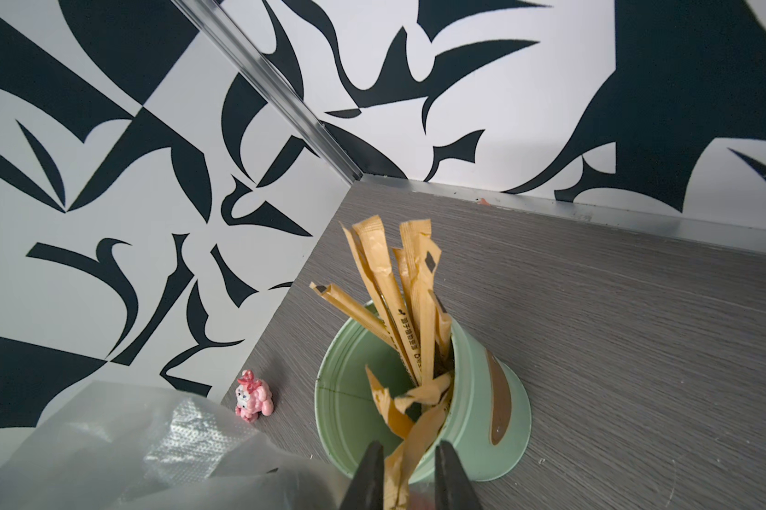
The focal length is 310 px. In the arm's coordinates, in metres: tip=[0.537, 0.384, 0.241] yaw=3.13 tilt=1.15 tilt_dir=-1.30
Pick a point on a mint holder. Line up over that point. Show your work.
Mint holder: pixel (472, 382)
Going straight down, the gripper lands at: (556, 489)
Gap right in the picture ≈ -0.007 m
Gap up in the picture ≈ 0.042 m
Picture right, in the arm's axes = (cos(yaw), sin(yaw)) = (cos(3.13), sin(3.13)) = (-1.000, 0.012)
Picture up, in the arm's axes = (-sin(yaw), cos(yaw)) = (-0.012, -1.000)
Move = gap right × picture right + gap up × picture up = -0.007 × (-1.000, 0.012) + 0.042 × (-0.012, -1.000) = (0.006, -0.042) m
Target = tip + move = (0.537, 0.384) + (0.006, -0.042) = (0.543, 0.342) m
Distance to move = √(0.006² + (-0.042)²) = 0.042 m
Lined up to begin with (within 0.02 m)? 0.042 ≥ 0.02, so no
